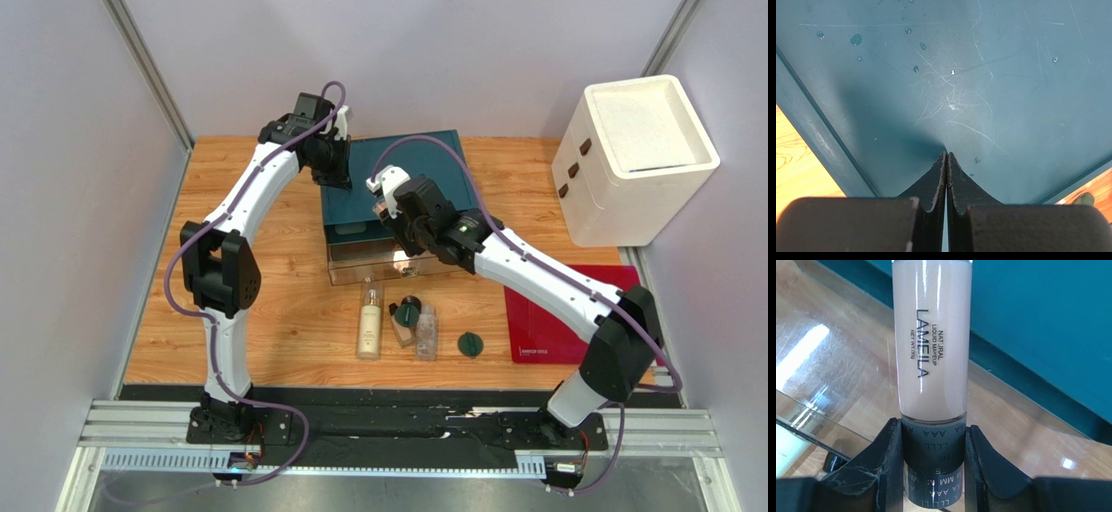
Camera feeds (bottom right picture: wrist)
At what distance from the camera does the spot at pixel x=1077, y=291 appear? The spot at pixel x=1077, y=291 is at a depth of 20.0 cm.
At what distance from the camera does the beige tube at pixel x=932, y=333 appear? The beige tube at pixel x=932, y=333 is at a depth of 11.0 cm.
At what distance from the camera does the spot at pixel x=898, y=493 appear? The spot at pixel x=898, y=493 is at a depth of 10.7 cm.
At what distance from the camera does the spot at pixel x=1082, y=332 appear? The spot at pixel x=1082, y=332 is at a depth of 20.1 cm.
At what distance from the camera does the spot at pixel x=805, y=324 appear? The spot at pixel x=805, y=324 is at a depth of 30.9 cm.
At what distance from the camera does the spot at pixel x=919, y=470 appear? The spot at pixel x=919, y=470 is at a depth of 12.7 cm.
